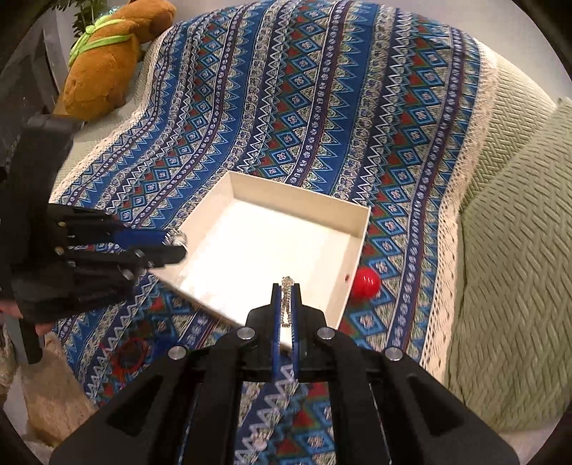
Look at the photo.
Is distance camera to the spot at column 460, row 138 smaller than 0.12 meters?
Nope.
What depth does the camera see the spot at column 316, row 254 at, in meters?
~0.27 meters.
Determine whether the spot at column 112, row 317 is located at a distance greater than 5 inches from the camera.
Yep.
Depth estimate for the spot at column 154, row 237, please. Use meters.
~0.17 meters.
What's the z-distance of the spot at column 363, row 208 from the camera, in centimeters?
~25 centimeters.
